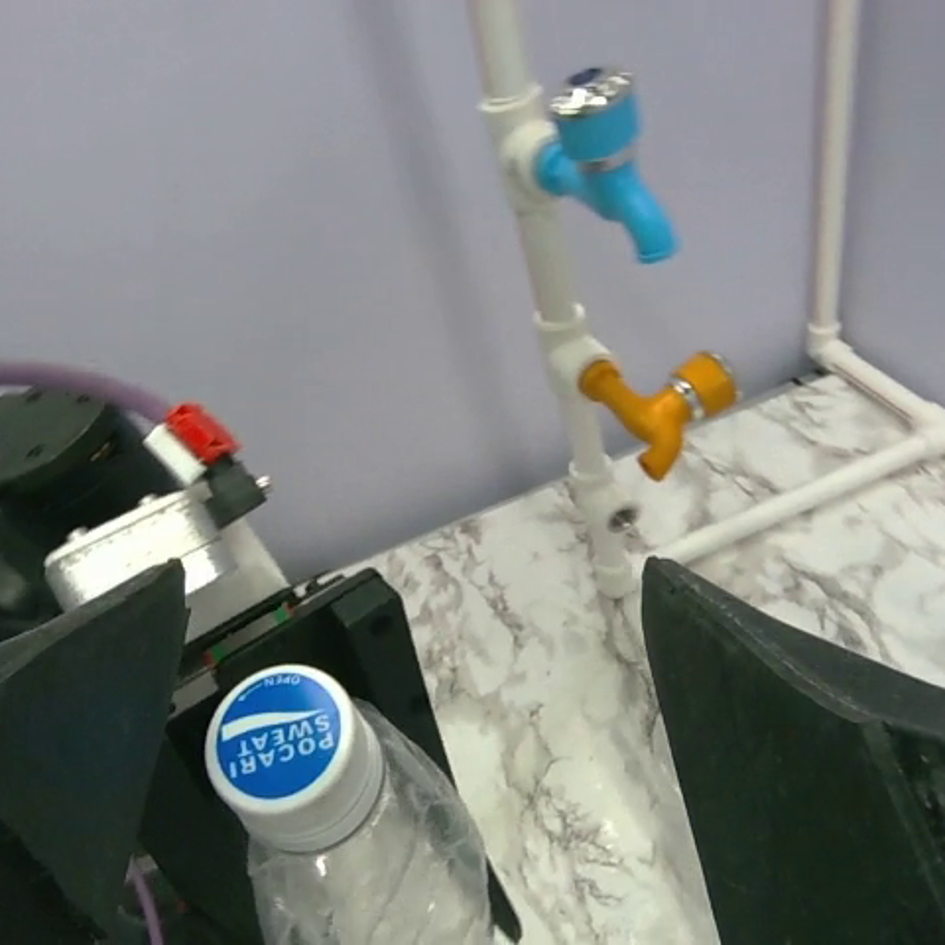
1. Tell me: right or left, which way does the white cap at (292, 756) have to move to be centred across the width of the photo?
right
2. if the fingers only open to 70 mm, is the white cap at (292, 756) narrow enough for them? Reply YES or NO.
YES
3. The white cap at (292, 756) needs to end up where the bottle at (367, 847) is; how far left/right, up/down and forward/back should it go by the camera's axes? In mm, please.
right: 12, down: 22 and forward: 12
